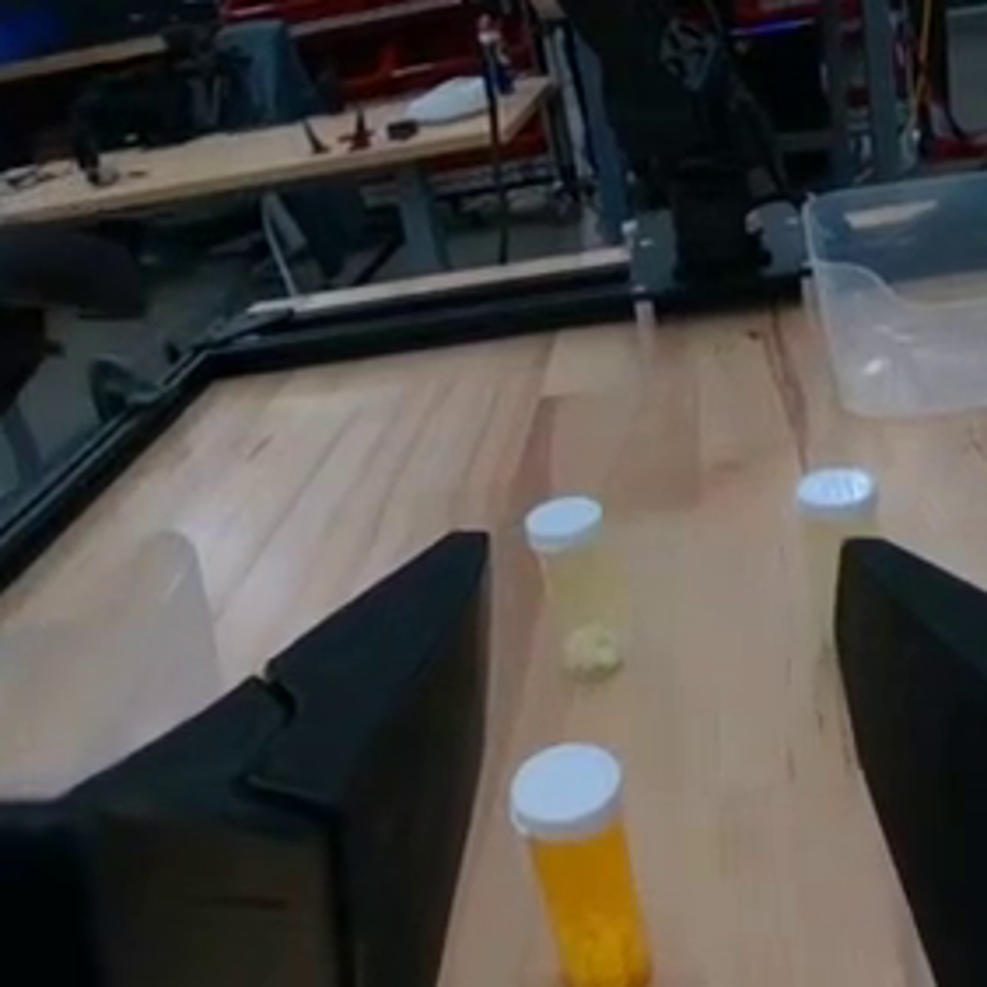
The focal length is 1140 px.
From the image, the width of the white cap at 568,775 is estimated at 2.5 centimetres.
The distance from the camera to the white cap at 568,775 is 26.9 centimetres.
